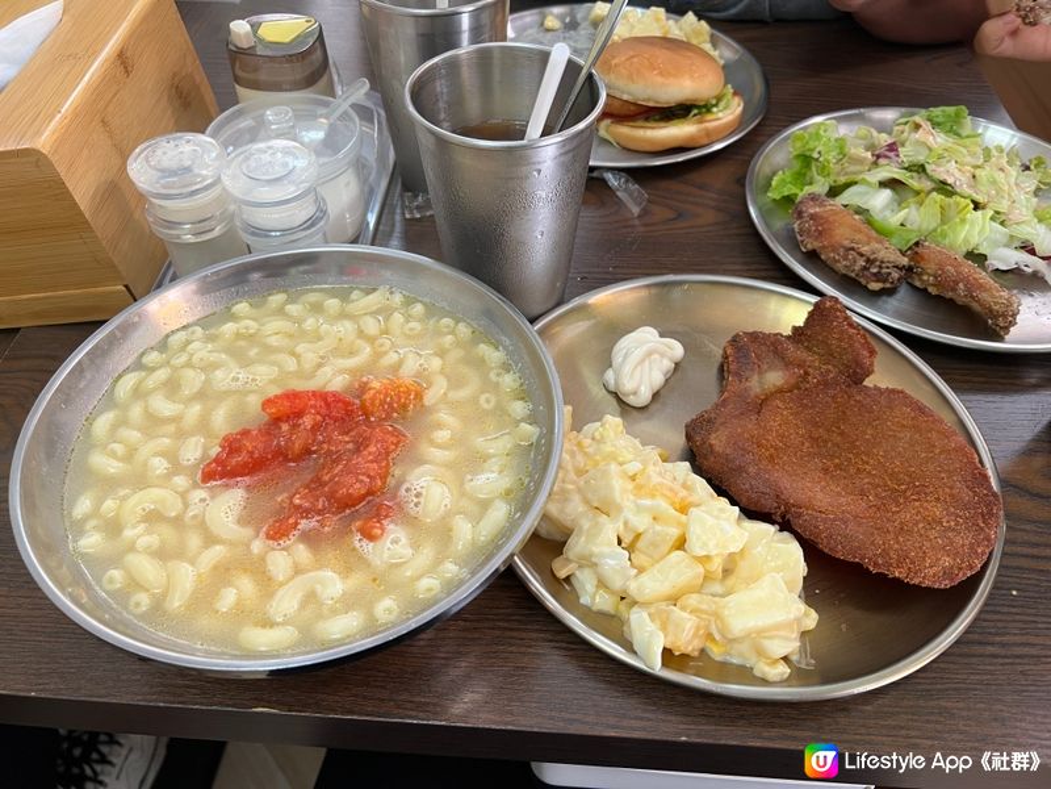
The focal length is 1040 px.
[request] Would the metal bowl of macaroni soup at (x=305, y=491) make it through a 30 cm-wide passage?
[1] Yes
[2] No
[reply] [1] Yes
